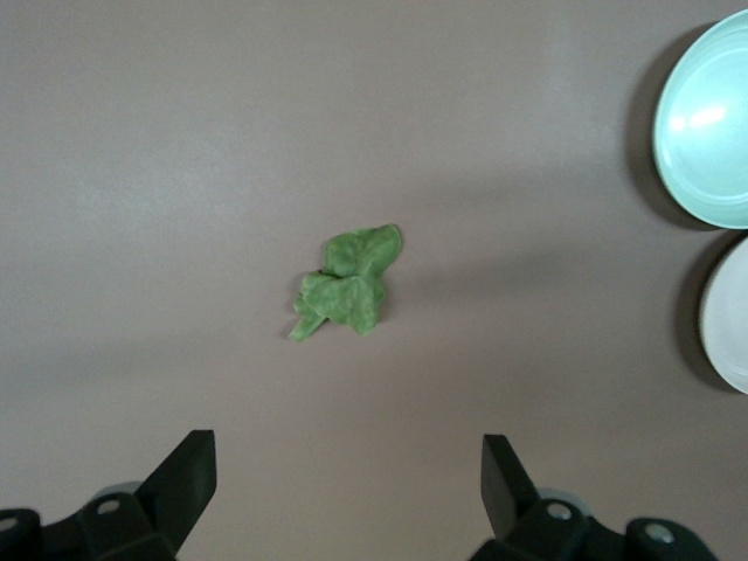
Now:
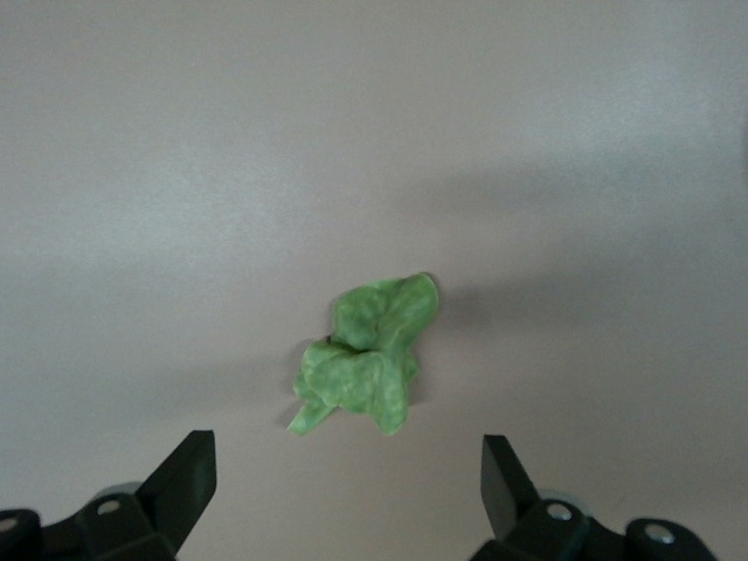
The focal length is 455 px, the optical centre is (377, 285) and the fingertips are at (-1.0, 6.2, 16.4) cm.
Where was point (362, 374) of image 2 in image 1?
[345, 293]
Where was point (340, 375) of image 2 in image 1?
[329, 294]
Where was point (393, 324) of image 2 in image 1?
[367, 257]
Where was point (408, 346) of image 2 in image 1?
[378, 278]
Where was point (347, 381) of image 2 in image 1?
[334, 298]
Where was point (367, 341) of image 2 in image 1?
[349, 270]
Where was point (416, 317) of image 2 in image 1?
[384, 253]
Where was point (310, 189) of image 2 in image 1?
[308, 160]
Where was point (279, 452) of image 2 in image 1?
[281, 357]
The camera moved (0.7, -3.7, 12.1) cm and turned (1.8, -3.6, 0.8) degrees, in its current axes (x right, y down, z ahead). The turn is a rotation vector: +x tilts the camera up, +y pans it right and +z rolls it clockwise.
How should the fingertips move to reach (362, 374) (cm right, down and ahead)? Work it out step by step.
Same point in image 1: (345, 293)
Lens distortion: small
With the camera's turn undone = (345, 293) rotated by (-1.8, 3.6, -0.8) degrees = (374, 308)
Parallax in y = 308 - 374 = -66 px
Pixels from centre = 308 - 285 = 23 px
Depth = (focal length × move down - pixels from centre × move ahead) / parallax = (455 × (-3.7) - 23 × 12.1) / (-66) = (-1683.5 - 278.3) / (-66) = -1961.8 / (-66) = 29.7 cm
Right of the camera = (x - centre x) × depth / focal length = (362 - 377) × 29.7 / 455 = -1.0 cm
Down from the camera = (y - centre y) × depth / focal length = (374 - 285) × 29.7 / 455 = 5.8 cm
Offset = (right, down, depth) - fingertips = (-1.0, 5.8, 29.7) - (-1.0, 6.2, 16.4) = (0.0, -0.4, 13.3) cm
Between the fingers? no
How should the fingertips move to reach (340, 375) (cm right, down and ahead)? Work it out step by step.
Same point in image 1: (329, 294)
Lens distortion: small
With the camera's turn undone = (329, 294) rotated by (-1.8, 3.6, -0.8) degrees = (358, 309)
Parallax in y = 309 - 375 = -66 px
Pixels from centre = 309 - 285 = 24 px
Depth = (focal length × move down - pixels from centre × move ahead) / parallax = (455 × (-3.7) - 24 × 12.1) / (-66) = (-1683.5 - 290.4) / (-66) = -1973.9 / (-66) = 29.9 cm
Right of the camera = (x - centre x) × depth / focal length = (340 - 377) × 29.9 / 455 = -2.4 cm
Down from the camera = (y - centre y) × depth / focal length = (375 - 285) × 29.9 / 455 = 5.9 cm
Offset = (right, down, depth) - fingertips = (-2.4, 5.9, 29.9) - (-1.0, 6.2, 16.4) = (-1.4, -0.3, 13.5) cm
Between the fingers? no
